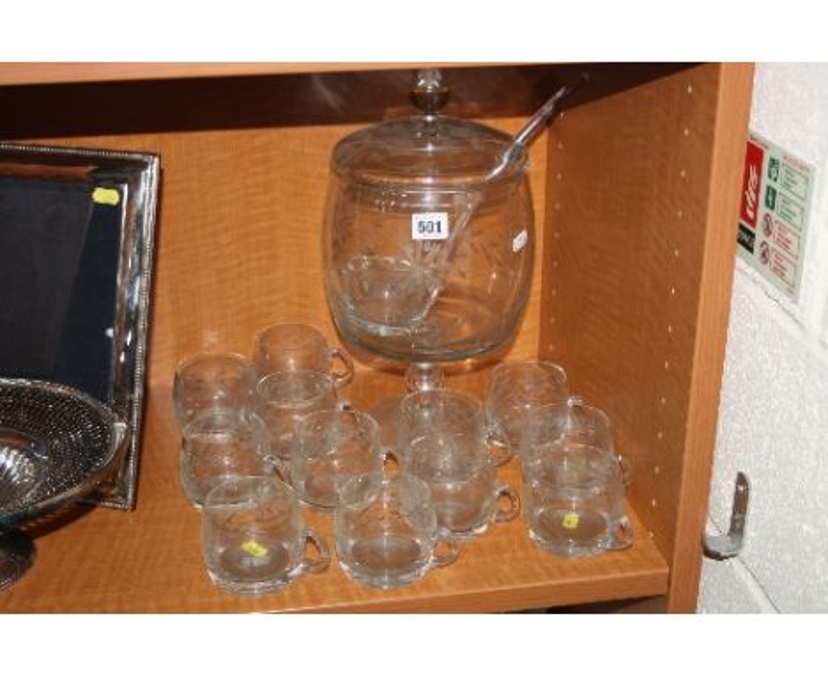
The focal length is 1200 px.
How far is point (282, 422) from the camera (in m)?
1.253
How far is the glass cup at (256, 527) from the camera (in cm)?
107.1
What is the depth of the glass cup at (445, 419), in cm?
120.6
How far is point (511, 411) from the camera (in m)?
1.281
